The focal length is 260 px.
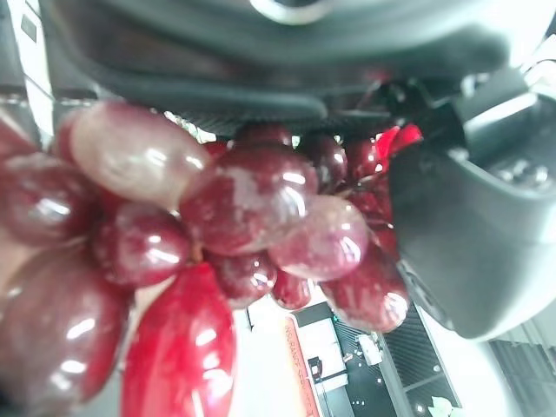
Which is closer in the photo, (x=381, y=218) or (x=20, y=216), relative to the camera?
(x=20, y=216)

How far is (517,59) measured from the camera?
0.049 meters

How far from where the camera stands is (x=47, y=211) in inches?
2.28

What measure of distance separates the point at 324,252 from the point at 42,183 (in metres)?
0.066

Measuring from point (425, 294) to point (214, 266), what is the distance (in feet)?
0.189

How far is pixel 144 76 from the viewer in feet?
0.178

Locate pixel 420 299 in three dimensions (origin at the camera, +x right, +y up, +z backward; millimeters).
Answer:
(36, -24, -74)

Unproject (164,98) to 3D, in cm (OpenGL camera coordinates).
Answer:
(-2.8, 2.6, -5.8)

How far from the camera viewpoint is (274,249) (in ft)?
0.225

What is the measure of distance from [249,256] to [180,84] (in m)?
0.043

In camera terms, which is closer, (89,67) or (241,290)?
(89,67)

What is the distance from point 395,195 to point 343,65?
3.5cm

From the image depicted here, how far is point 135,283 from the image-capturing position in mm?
59

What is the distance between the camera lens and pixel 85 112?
0.197 ft

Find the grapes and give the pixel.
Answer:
(244, 195)

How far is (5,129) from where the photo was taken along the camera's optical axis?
7.4cm

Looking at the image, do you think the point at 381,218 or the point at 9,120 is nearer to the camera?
the point at 381,218

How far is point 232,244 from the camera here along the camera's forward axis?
2.42 inches
